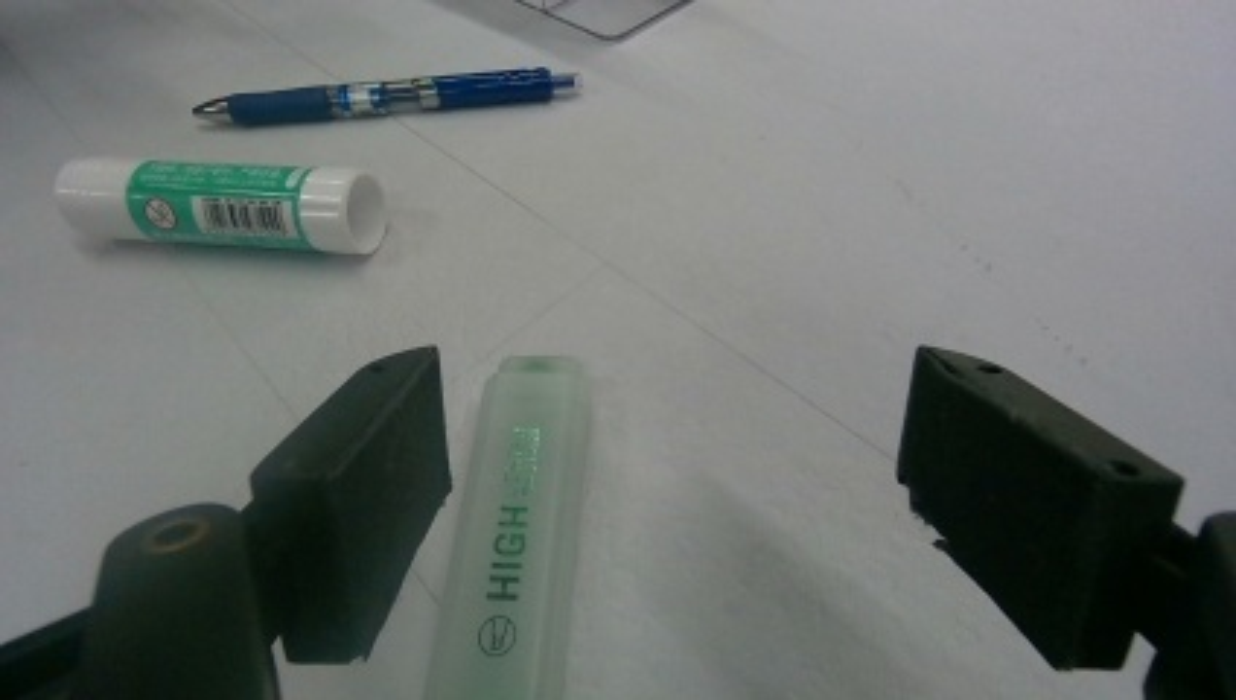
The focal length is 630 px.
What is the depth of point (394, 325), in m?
0.18
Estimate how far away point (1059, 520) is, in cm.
6.8
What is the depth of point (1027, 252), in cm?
18.0
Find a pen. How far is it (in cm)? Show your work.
Location: (319, 103)
Edge pixels: (196, 114), (577, 80)
Apparent span = √((577 − 196)² + (114 − 80)²) = 383 px
Physical span ≈ 14.9 cm
Depth = focal length × physical span ÷ apparent span = 630 × 14.9 ÷ 383 = 24.5 cm
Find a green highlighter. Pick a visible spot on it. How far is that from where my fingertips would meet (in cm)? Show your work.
Where the fingertips would meet: at (666, 397), depth ≈ 11.2 cm
Green highlighter: at (499, 651), depth ≈ 11.2 cm
Forward = object depth − fingertip depth = 11.2 − 11.2 = 0.0 cm
Right of the fingertips ≈ -2.9 cm
Down from the fingertips ≈ 4.5 cm
Distance = √(forward² + right² + down²) = √(0.0² + (-2.9)² + 4.5²) = 5.4 cm
